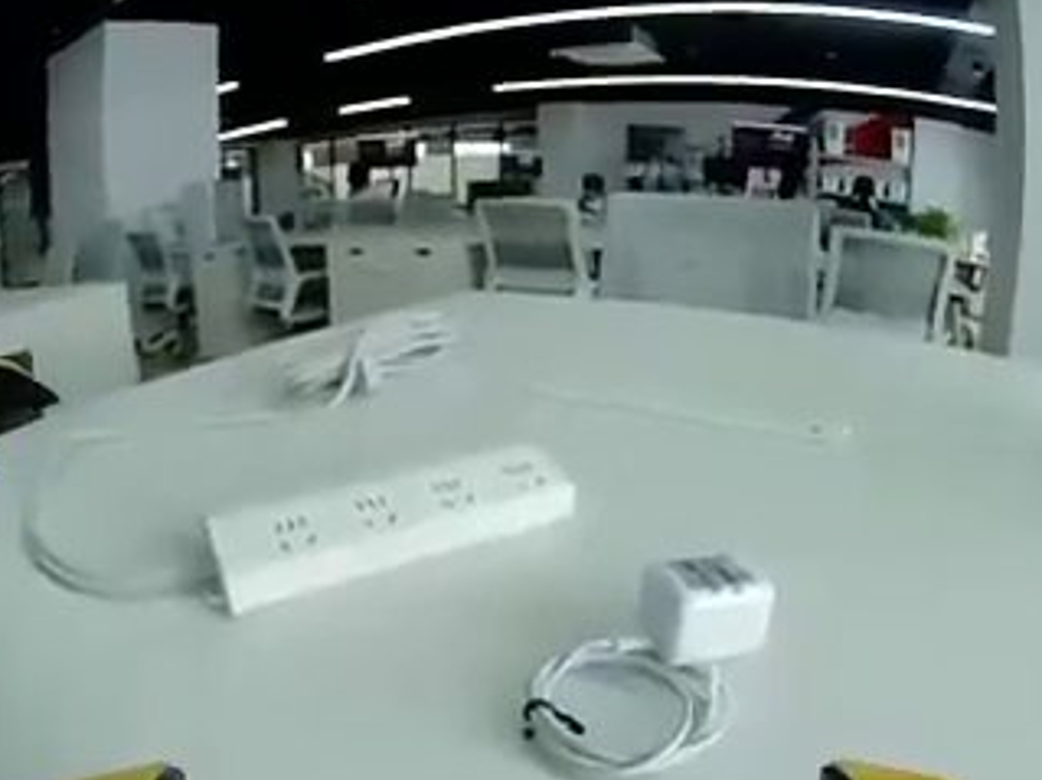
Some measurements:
- Horizontally speaking, is the charger between the power strip and the left edge of the image?
= no
- If a detector's box for the power strip landed squarely on the charger, is the box displaced to the left or right of where it belongs?
= right
